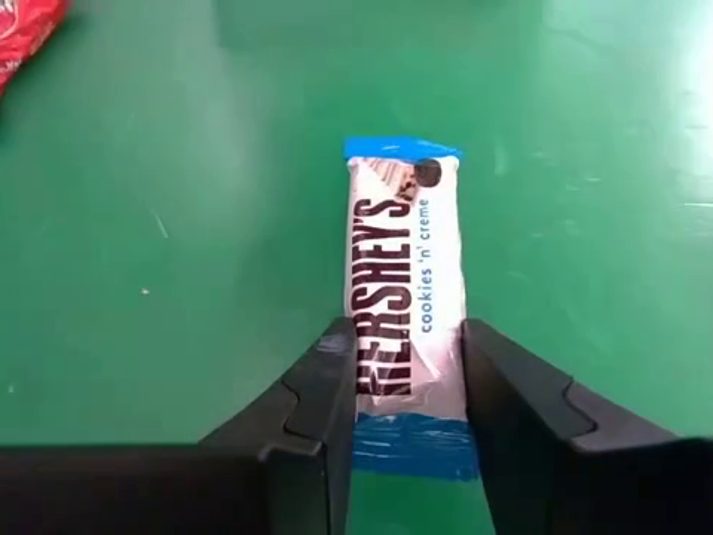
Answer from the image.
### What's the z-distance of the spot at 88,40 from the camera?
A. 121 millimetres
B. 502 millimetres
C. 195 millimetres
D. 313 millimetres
C

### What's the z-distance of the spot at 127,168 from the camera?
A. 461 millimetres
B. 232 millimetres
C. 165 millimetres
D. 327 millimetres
C

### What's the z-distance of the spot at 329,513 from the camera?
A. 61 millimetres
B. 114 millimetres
A

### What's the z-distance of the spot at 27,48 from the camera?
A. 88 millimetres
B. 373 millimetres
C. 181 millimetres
C

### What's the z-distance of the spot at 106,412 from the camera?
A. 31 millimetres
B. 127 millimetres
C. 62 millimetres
B

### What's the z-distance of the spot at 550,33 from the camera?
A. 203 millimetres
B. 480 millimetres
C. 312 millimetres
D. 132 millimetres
A

